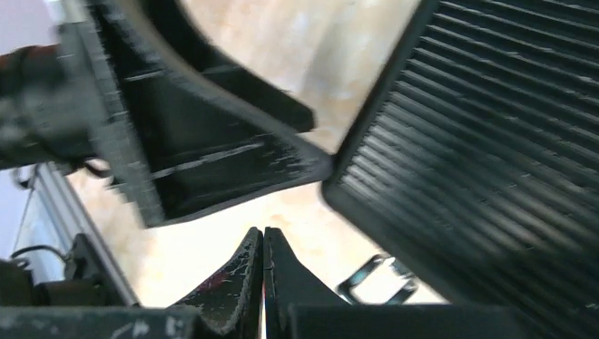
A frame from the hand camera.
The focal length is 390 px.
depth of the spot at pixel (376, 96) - 7.0 inches
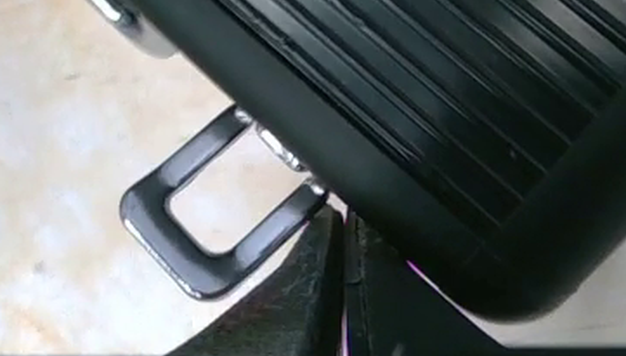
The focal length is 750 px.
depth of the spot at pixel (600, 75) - 4.6 inches
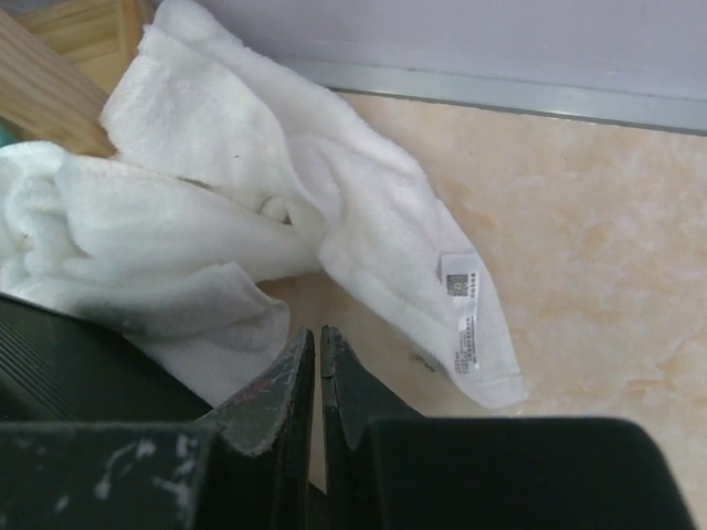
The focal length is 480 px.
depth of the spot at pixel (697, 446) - 12.2 inches
